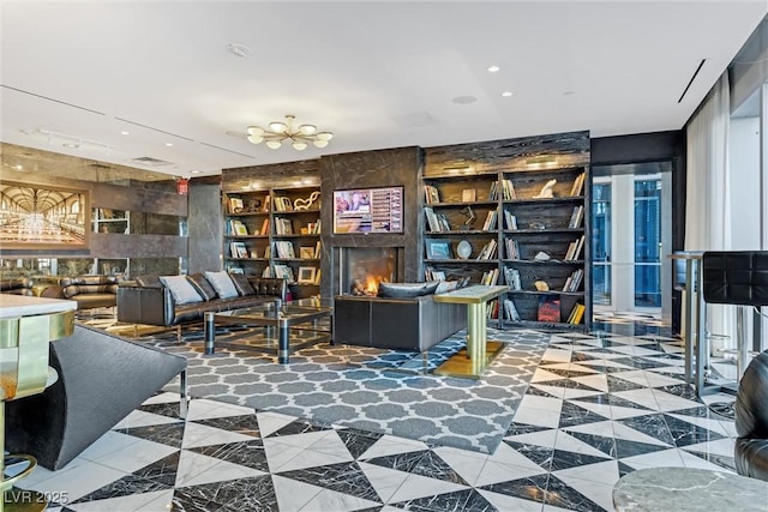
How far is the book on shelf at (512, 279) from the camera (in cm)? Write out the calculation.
Edge pixels: (511, 267), (514, 290)
True size ≈ 31.8 cm
Apparent size = √((514 − 511)² + (290 − 267)²) = 23 px
Focal length ≈ 450 px
Distance from the camera = focal length × true size ÷ apparent size = 450 × 31.8 ÷ 23 = 622.2 cm
